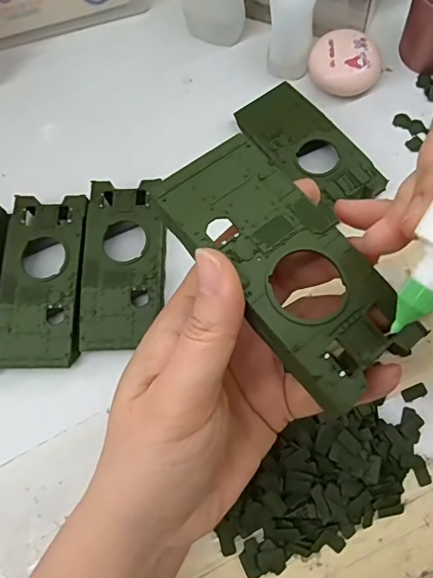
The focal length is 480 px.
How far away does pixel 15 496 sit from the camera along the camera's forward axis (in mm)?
281

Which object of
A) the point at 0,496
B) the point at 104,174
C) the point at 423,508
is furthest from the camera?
the point at 104,174

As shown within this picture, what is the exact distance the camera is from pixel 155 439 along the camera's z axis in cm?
16.6

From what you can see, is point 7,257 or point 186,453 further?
point 7,257

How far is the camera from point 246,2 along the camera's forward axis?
0.347 m

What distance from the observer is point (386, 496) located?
24.3 centimetres

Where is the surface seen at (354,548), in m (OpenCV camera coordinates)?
(0.073, 0.136, 0.246)

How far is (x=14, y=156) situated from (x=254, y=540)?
0.288 metres

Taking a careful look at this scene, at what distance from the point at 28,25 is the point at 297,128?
0.215 m

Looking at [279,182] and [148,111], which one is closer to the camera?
[279,182]

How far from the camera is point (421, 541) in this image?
242 mm

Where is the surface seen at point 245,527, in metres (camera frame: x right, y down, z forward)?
(0.016, 0.125, 0.252)

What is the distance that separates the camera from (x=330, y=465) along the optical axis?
0.244m

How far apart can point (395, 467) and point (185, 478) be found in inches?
5.39

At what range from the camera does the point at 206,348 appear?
0.162 metres

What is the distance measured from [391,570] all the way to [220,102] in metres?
0.304

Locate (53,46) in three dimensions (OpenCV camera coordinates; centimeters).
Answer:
(-12.0, -18.2, 37.9)

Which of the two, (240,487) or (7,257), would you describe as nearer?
(240,487)

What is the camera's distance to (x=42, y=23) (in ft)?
1.213

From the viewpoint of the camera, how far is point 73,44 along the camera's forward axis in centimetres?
37.9

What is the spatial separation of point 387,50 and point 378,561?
1.096 feet

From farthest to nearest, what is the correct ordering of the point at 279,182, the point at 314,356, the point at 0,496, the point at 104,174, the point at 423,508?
1. the point at 104,174
2. the point at 0,496
3. the point at 423,508
4. the point at 279,182
5. the point at 314,356

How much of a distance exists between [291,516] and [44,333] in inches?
6.71
